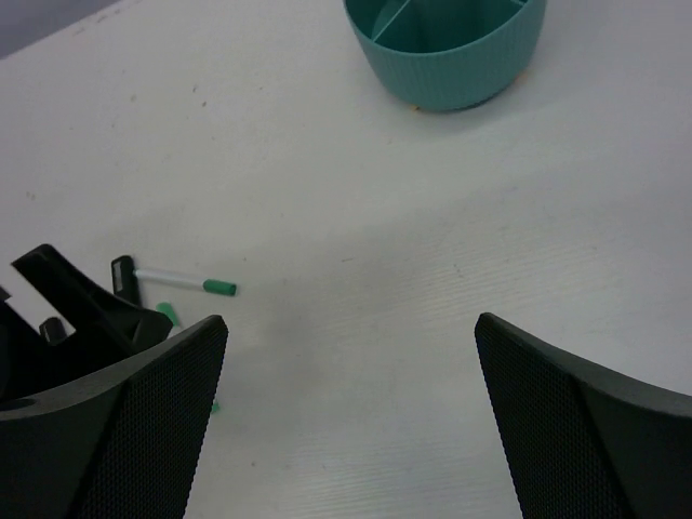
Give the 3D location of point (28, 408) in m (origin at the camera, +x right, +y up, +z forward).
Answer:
(-0.058, -0.025, 0.075)

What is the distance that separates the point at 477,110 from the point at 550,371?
32.1cm

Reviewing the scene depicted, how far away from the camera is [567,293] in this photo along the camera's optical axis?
0.317m

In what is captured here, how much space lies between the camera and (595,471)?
7.9cm

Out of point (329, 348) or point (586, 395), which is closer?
point (586, 395)

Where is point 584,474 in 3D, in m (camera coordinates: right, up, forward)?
(0.045, -0.041, 0.083)

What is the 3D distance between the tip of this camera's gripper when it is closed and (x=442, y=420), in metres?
0.213

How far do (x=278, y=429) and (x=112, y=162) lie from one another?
14.36 inches

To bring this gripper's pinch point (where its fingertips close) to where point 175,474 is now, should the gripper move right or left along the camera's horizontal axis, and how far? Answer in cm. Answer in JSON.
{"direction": "left", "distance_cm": 4.5}

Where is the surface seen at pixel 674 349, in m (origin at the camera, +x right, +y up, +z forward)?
(0.219, -0.057, 0.288)

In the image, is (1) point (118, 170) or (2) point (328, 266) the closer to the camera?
(2) point (328, 266)

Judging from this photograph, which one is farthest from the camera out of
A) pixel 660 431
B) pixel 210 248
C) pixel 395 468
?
pixel 210 248

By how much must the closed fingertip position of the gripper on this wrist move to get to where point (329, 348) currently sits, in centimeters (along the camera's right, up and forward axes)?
(-2.0, -5.3, 21.6)

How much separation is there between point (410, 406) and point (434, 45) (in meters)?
0.287

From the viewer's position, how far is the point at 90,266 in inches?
18.56

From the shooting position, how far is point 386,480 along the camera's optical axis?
328mm

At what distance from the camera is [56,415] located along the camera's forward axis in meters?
0.069

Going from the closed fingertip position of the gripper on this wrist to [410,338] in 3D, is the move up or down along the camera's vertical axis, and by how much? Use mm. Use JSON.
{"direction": "down", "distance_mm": 41}

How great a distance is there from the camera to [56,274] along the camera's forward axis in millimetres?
235

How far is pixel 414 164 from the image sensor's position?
1.233ft

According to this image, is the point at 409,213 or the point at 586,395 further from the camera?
the point at 409,213

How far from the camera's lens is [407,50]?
0.333 meters

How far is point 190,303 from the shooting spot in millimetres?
419

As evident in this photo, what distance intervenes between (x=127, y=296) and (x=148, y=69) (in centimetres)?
28.0

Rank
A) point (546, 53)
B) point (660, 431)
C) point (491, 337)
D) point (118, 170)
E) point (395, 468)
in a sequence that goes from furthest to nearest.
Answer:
point (118, 170) > point (546, 53) > point (395, 468) > point (491, 337) > point (660, 431)

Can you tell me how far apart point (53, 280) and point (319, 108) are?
28.0 cm

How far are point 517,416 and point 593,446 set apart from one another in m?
0.038
